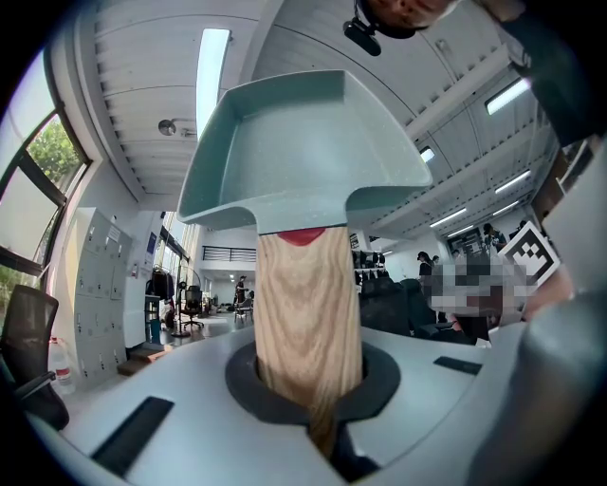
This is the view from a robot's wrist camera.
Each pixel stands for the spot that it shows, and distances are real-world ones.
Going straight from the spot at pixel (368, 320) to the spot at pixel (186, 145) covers 293.1 centimetres.
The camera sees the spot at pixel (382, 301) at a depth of 119.2 centimetres.
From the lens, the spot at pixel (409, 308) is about 112.3 centimetres away.
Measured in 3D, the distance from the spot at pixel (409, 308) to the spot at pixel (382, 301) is 28.3 centimetres.
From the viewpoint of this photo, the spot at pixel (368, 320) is 116.5 centimetres away.
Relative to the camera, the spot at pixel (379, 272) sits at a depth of 294.7 centimetres.
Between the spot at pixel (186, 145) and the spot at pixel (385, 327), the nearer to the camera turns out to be the spot at pixel (385, 327).
